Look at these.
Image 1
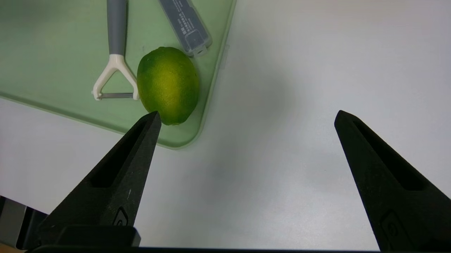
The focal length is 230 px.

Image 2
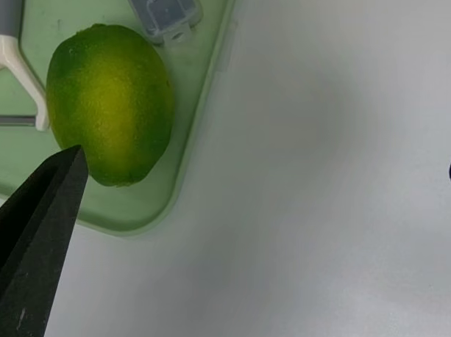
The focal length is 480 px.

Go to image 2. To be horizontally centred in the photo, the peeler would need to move right.
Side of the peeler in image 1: left.
